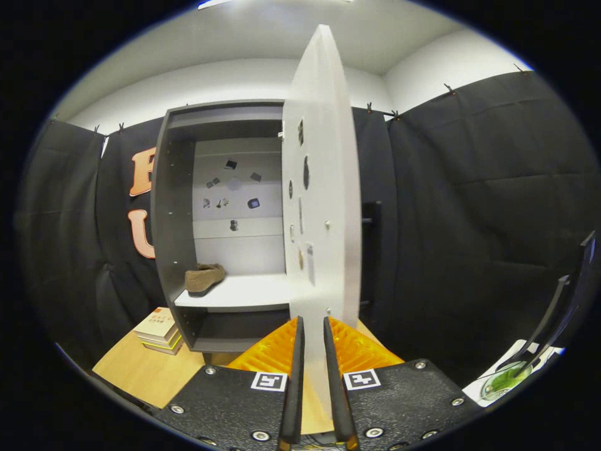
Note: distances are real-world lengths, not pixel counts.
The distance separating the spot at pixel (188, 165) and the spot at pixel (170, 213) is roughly 24 centimeters.
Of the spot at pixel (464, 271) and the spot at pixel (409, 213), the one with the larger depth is the spot at pixel (409, 213).
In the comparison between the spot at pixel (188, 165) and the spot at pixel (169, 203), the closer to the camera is the spot at pixel (169, 203).
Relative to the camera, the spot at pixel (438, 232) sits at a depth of 82 centimeters.
